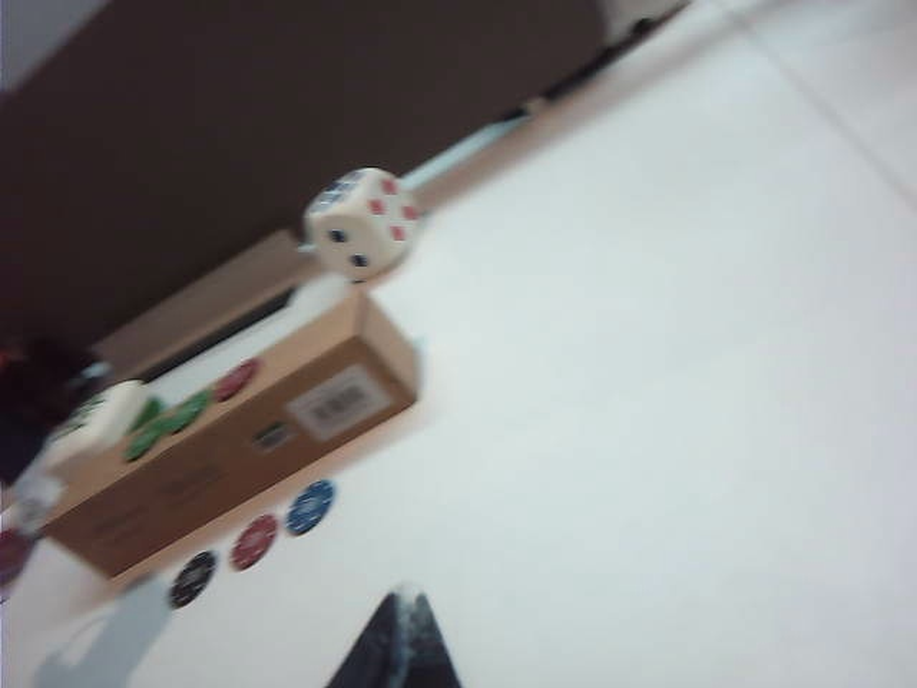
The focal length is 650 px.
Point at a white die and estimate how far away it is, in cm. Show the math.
Location: (361, 221)
Endpoints: (322, 260), (403, 188)
Size in the image = √((403 - 322)² + (260 - 188)²) = 108 px
True size ≈ 11.0 cm
Depth = focal length × true size / size in the image = 650 × 11.0 / 108 = 66.2 cm
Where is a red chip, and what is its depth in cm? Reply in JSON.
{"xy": [255, 538], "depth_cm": 42.8}
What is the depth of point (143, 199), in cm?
79.9
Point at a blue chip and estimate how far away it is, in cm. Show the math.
Location: (310, 508)
Endpoints: (288, 529), (333, 485)
Size in the image = √((333 - 288)² + (529 - 485)²) = 63 px
True size ≈ 3.8 cm
Depth = focal length × true size / size in the image = 650 × 3.8 / 63 = 39.2 cm
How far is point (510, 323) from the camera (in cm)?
44.3
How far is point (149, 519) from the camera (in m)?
0.476
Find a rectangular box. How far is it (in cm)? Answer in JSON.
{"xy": [341, 373], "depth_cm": 42.1}
